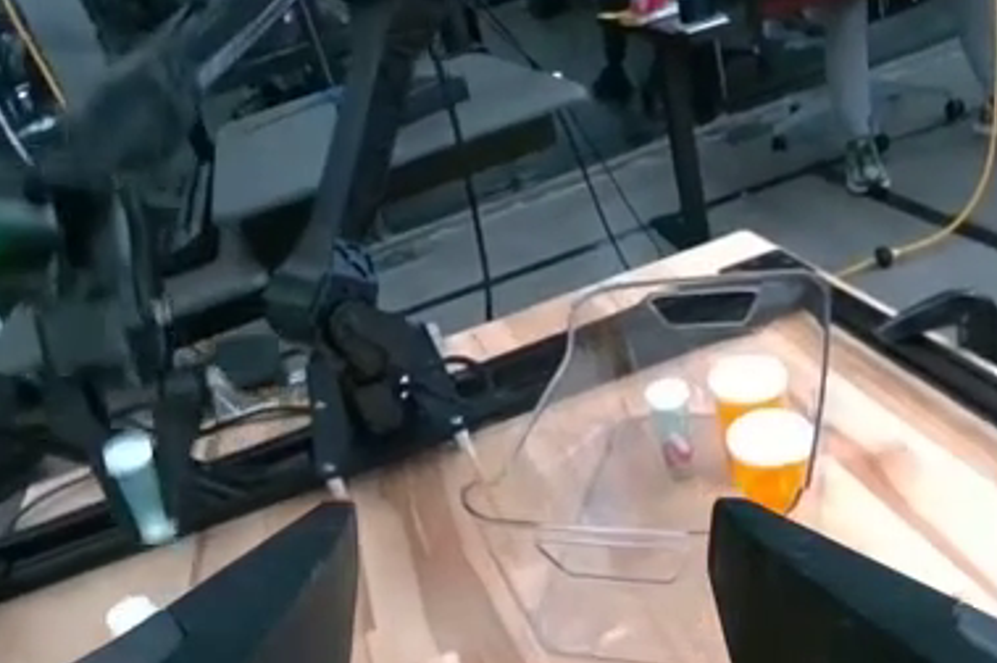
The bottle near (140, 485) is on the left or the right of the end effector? left
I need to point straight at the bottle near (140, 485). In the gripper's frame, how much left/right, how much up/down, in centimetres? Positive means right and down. -19.5, 16.6
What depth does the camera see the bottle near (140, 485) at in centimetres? 47.9
